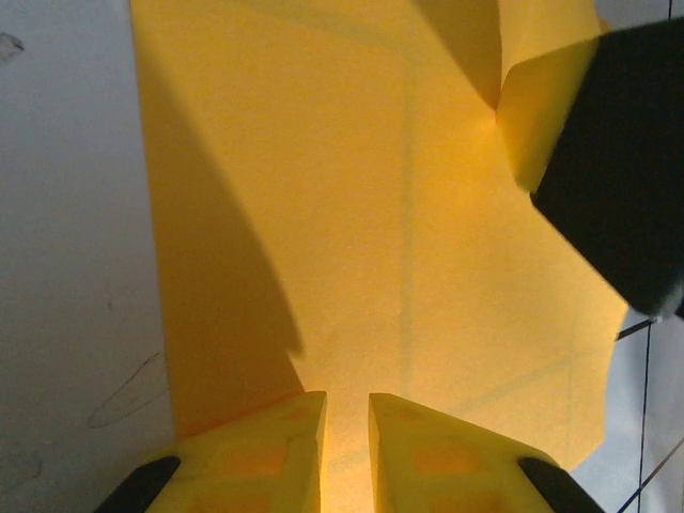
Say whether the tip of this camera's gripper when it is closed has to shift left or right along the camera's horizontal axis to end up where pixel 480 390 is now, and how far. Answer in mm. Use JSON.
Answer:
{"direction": "right", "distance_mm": 44}

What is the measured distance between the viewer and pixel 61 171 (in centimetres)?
6.2

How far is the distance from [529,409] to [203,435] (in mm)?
130

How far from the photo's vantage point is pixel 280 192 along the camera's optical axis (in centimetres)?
8.5

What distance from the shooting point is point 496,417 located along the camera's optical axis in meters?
0.143

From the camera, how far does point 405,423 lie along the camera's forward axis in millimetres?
75

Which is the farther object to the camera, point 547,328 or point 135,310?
point 547,328

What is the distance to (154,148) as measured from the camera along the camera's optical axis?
2.76 inches

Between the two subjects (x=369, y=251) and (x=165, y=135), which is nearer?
(x=165, y=135)

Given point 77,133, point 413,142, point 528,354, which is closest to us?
point 77,133

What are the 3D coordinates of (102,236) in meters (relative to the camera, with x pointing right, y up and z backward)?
(-0.038, 0.004, -0.066)

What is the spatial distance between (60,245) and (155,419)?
33mm

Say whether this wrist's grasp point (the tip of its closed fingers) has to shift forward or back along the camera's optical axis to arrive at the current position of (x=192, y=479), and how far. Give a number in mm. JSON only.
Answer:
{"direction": "back", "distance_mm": 35}

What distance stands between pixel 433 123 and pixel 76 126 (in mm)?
82

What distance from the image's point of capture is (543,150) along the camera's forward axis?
9.4 cm

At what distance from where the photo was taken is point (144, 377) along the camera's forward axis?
72 millimetres

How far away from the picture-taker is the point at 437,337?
4.69 inches

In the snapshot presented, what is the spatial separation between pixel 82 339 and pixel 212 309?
0.021 metres

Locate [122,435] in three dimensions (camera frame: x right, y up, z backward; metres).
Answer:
(-0.036, -0.030, -0.070)

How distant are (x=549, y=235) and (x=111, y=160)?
0.145 metres

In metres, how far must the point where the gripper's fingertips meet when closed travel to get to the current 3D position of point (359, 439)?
0.015

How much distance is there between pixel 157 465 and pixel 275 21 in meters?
0.080

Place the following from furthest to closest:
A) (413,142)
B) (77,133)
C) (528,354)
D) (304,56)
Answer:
(528,354) > (413,142) > (304,56) > (77,133)

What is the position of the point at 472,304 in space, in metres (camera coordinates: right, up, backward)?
(0.040, -0.014, -0.129)

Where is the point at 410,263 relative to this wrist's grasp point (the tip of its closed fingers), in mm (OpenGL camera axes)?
(17, 33, -17)

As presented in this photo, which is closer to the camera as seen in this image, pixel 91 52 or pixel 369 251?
pixel 91 52

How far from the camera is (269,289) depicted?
0.085 m
